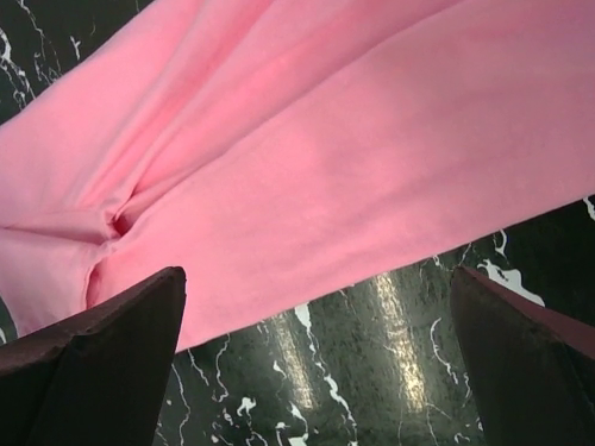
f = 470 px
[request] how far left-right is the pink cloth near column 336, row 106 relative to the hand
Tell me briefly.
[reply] My estimate is 0.010 metres right.
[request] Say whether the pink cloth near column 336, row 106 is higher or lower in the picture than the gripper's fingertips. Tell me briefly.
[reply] The pink cloth near column 336, row 106 is higher in the picture.
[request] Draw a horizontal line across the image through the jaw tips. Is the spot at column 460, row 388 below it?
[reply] Yes.
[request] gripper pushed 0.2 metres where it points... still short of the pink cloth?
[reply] no
